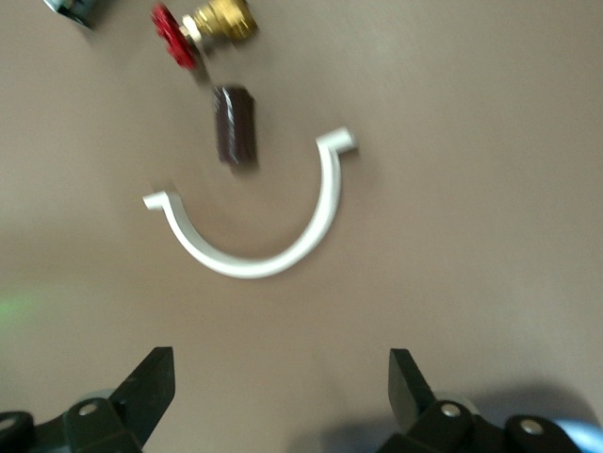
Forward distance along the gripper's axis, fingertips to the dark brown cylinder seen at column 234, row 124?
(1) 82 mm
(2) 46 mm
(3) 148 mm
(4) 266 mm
3
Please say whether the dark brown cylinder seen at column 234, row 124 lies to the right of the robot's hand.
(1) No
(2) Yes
1
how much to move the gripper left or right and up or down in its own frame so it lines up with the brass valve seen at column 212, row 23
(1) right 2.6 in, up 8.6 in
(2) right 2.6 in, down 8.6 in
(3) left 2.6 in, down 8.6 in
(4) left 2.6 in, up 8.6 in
4
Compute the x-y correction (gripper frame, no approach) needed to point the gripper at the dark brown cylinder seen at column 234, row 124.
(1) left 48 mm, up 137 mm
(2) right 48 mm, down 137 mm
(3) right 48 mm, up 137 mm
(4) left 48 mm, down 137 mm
1
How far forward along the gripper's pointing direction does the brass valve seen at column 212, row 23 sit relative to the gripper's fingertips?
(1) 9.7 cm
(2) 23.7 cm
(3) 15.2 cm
3
